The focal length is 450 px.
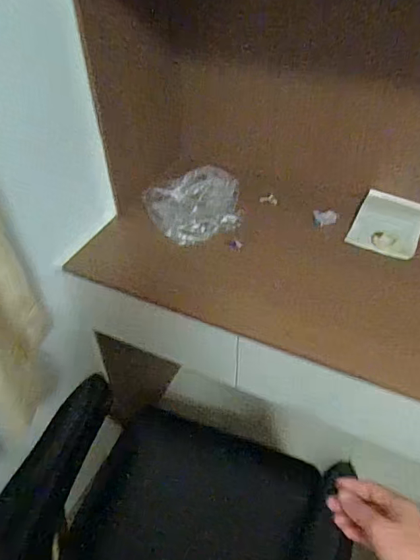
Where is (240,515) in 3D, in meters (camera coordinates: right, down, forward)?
(0.060, 0.467, 0.896)

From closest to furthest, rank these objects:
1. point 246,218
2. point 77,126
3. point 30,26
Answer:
1. point 30,26
2. point 77,126
3. point 246,218

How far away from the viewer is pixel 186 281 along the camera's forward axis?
2.848 ft

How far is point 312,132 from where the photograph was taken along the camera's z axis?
3.529 ft

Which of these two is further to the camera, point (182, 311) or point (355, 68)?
point (355, 68)

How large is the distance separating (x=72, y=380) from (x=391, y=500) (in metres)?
0.73

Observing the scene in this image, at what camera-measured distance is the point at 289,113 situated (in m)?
1.07

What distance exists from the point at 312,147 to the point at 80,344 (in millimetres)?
710

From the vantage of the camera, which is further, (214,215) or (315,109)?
(315,109)

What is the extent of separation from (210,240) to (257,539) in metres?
0.58

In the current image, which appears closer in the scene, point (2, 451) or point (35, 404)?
point (2, 451)

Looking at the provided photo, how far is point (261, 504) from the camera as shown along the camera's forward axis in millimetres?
916

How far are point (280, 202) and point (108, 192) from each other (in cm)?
38.6

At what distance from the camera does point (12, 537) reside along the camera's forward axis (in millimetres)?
685

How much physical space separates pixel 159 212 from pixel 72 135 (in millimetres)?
227

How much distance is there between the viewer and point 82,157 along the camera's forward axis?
910 mm

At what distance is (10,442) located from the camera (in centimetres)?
81.6

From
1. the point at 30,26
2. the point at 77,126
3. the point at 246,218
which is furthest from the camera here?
the point at 246,218

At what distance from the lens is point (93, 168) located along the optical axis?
939 millimetres

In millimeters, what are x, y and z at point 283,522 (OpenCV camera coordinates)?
(142, 470, 880)

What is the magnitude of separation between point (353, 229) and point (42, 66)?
66.9cm

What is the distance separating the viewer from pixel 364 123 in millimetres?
1032

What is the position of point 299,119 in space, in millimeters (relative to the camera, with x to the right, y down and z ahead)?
(211, -378, 1071)
